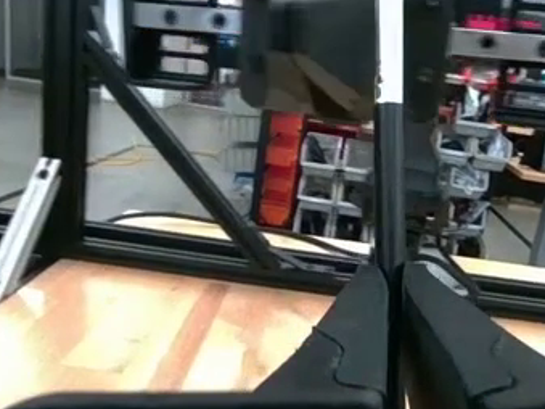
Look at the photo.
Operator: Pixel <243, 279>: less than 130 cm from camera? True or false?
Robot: true
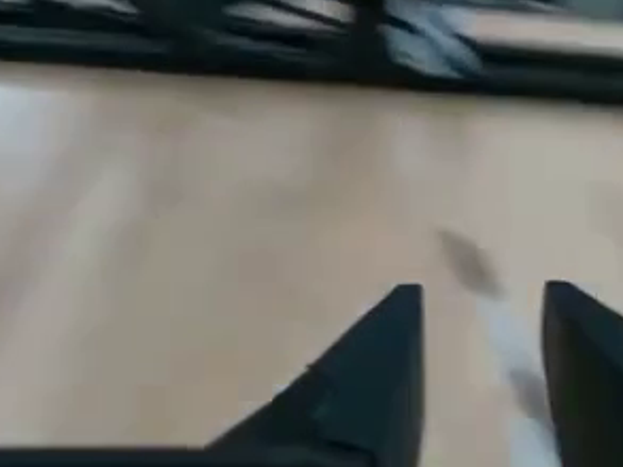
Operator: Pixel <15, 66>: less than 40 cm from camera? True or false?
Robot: false
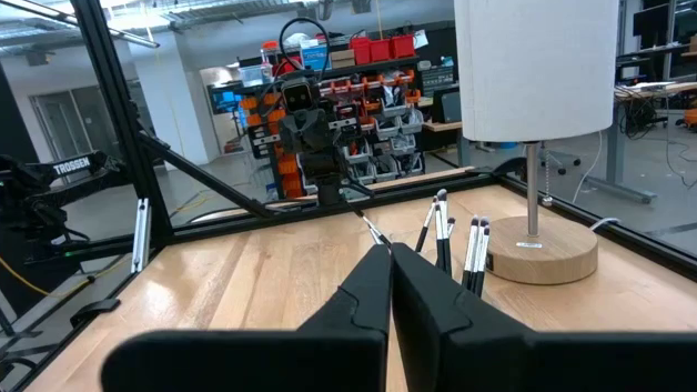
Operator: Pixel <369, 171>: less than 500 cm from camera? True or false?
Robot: true
